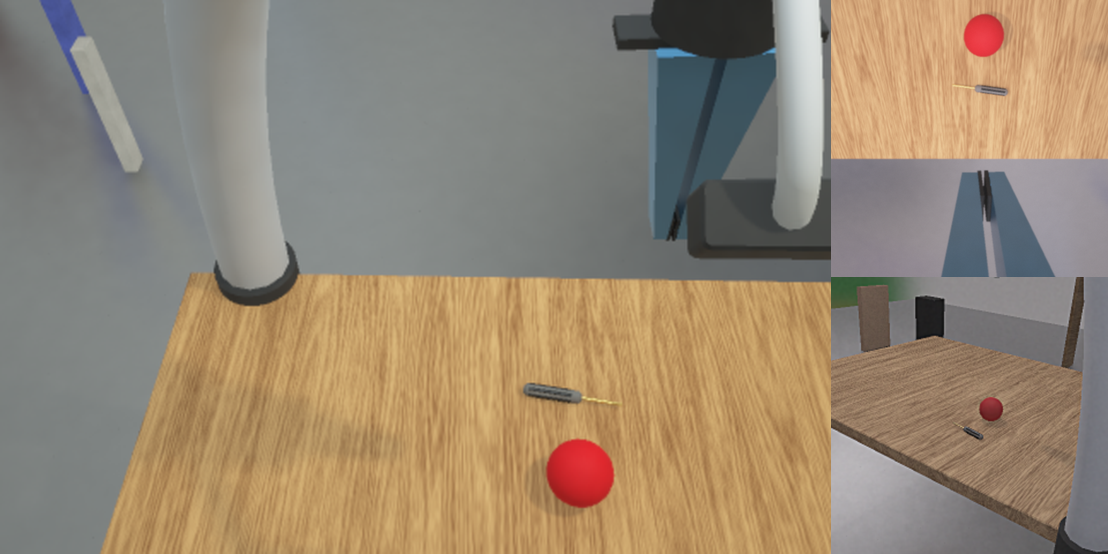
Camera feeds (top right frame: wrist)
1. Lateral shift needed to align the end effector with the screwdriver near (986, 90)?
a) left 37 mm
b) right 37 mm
b
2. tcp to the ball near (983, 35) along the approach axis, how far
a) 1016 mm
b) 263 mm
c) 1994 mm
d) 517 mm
b
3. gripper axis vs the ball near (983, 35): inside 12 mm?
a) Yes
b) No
b
